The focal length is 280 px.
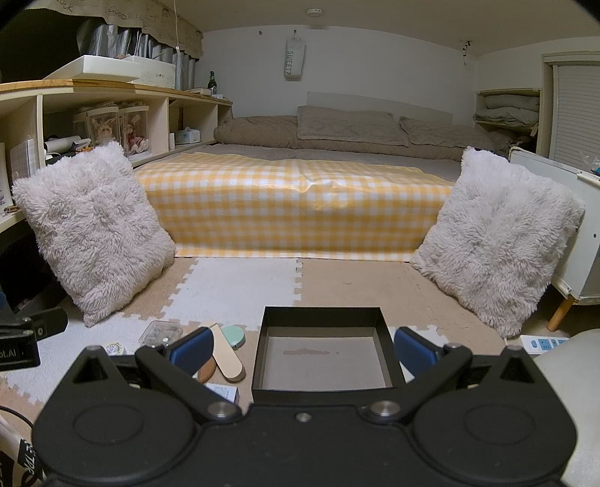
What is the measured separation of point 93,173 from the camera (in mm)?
465

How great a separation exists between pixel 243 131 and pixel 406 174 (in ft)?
3.895

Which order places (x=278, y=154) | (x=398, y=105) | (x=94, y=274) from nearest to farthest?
(x=94, y=274) → (x=278, y=154) → (x=398, y=105)

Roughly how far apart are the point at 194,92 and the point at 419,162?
137.8cm

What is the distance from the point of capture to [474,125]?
5.996ft

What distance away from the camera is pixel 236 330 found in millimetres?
480

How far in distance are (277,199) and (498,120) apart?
1.878m

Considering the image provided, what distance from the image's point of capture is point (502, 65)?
126.1 centimetres

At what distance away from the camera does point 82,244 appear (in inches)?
16.89

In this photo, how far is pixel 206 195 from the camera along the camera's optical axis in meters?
0.665

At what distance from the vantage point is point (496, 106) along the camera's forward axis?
4.962 ft

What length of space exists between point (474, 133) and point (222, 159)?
1.845m

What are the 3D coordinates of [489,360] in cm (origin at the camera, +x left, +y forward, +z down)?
(-6.3, 7.7, 3.5)

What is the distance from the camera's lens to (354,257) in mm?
770

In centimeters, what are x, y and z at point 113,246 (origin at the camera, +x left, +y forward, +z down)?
(41.7, 49.4, -2.9)

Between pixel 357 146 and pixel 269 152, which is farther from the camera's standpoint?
pixel 357 146

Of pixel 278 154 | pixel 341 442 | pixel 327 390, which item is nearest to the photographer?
pixel 341 442

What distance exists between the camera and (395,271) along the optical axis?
28.32 inches

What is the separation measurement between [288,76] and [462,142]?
4.356ft

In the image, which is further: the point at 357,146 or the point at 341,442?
the point at 357,146

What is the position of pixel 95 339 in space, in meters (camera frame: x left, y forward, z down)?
(0.423, 0.424, 0.160)

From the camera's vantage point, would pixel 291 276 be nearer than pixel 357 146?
Yes

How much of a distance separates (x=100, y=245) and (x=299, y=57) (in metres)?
1.838
